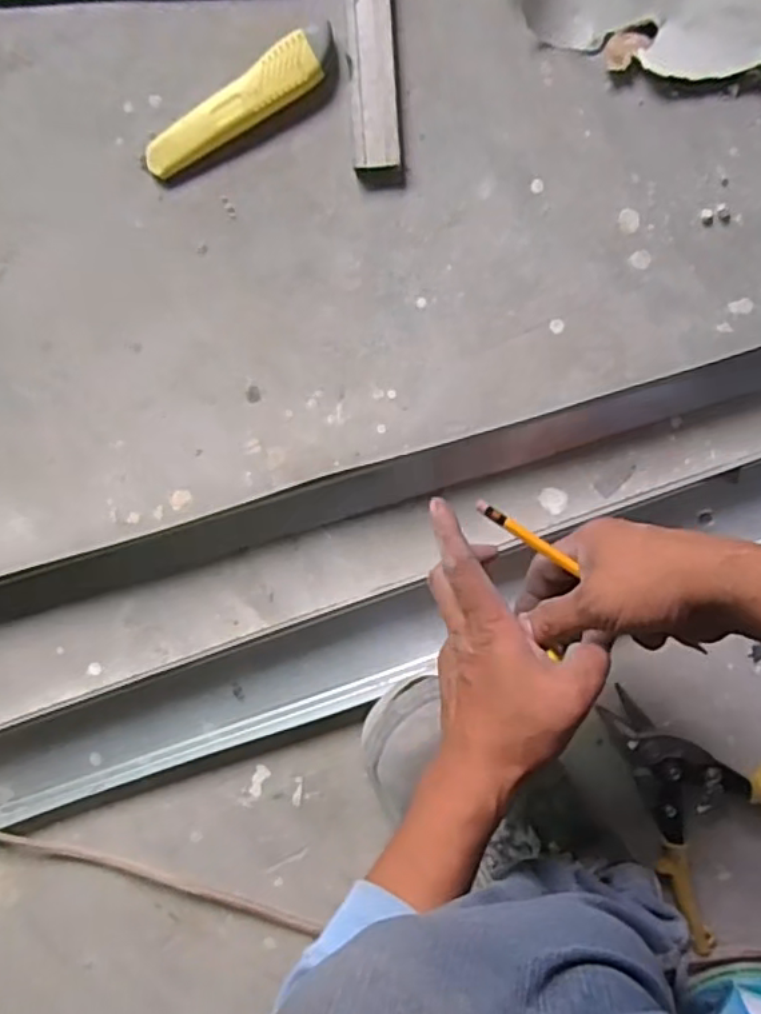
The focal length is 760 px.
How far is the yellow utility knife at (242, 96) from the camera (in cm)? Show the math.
Opposite edges: (152, 176), (332, 36)
Actual size across the line of sight: about 15.8 cm
Apparent size = sqrt((332 - 152)^2 + (176 - 36)^2) = 228 px
Depth = focal length * actual size / apparent size = 760 * 15.8 / 228 = 52.7 cm
